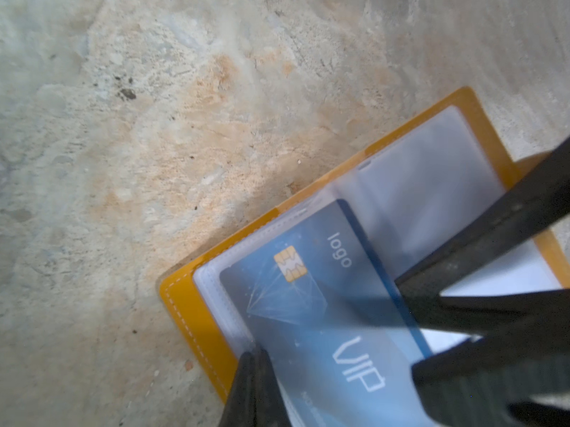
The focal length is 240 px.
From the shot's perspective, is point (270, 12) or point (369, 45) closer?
point (270, 12)

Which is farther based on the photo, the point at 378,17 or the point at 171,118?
the point at 378,17

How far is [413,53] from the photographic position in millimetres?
169

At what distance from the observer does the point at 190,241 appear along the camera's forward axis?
9.7cm

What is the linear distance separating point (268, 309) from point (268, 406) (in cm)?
3.6

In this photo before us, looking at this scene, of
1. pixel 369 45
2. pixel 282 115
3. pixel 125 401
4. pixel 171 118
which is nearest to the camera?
pixel 125 401

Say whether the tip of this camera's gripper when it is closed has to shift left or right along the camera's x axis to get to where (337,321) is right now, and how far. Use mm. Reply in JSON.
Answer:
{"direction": "right", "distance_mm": 34}

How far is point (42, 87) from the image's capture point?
0.084 meters

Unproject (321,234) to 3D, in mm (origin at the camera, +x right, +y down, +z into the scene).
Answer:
(15, 9, 104)

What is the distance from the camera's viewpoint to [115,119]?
93 millimetres

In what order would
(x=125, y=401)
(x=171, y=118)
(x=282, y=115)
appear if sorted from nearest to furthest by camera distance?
(x=125, y=401)
(x=171, y=118)
(x=282, y=115)

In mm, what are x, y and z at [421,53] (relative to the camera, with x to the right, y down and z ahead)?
(85, -95, 172)

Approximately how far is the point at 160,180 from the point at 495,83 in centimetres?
23.5

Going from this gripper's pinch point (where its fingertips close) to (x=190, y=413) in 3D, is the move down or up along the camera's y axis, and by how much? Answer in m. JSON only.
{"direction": "down", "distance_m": 0.018}

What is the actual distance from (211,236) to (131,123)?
0.184 ft

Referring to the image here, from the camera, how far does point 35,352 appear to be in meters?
0.071

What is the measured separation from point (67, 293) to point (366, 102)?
16.8cm

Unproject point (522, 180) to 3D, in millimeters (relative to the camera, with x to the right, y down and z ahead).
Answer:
(68, -9, 80)

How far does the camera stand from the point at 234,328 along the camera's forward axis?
0.092 m

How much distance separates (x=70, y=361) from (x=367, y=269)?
0.118m

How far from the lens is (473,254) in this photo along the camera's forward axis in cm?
7.8

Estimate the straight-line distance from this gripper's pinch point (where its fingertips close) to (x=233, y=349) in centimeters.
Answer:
0.9

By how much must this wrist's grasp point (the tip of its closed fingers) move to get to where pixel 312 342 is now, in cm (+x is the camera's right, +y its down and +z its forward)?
(2.4, -0.6, 0.7)

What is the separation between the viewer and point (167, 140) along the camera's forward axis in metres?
0.100

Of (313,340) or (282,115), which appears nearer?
(313,340)

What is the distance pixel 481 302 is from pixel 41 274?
6.00 inches

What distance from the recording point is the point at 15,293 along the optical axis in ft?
0.233
